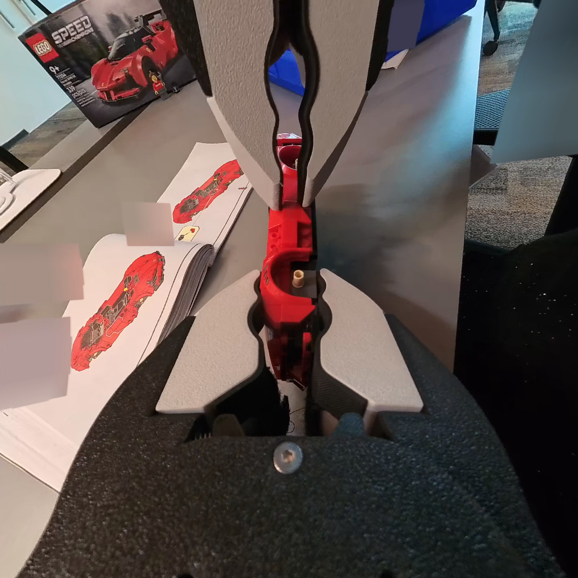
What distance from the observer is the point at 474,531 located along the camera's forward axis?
0.132ft

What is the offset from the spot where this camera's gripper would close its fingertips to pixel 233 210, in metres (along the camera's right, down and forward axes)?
(-0.058, -0.072, 0.107)

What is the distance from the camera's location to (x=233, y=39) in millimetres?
86

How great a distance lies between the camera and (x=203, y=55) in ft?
0.284

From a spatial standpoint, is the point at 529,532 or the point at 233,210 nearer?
the point at 529,532

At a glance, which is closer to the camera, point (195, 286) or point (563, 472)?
point (563, 472)

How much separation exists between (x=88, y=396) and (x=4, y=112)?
198.45 inches

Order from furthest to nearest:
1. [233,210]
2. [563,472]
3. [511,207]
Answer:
1. [511,207]
2. [233,210]
3. [563,472]

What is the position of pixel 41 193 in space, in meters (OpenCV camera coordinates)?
(-0.418, -0.162, 0.410)

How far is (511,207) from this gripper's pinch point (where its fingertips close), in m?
1.231

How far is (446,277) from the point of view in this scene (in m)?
0.160

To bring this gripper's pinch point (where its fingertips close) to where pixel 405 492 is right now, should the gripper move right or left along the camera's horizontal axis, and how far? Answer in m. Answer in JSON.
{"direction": "right", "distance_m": 0.021}

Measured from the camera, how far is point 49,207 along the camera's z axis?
373 mm

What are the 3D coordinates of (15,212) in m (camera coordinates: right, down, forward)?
(-0.433, -0.121, 0.384)

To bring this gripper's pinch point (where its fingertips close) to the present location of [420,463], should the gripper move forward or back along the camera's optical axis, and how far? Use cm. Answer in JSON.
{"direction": "back", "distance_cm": 9.6}

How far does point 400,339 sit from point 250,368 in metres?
0.050

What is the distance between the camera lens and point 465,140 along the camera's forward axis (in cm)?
21.8

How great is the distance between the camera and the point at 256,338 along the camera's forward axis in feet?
0.276

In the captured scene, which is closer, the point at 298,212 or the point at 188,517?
the point at 188,517

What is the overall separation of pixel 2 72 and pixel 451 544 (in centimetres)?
533.3

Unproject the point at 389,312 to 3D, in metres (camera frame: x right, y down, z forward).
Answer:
(0.065, 0.016, 0.158)

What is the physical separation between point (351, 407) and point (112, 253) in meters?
0.256

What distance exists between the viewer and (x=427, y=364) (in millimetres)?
73

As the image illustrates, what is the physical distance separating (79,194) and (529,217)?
1.340 m

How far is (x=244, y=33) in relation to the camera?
85 millimetres

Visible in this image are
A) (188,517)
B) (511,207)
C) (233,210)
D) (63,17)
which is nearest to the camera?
(188,517)

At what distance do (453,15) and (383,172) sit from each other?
0.309 m
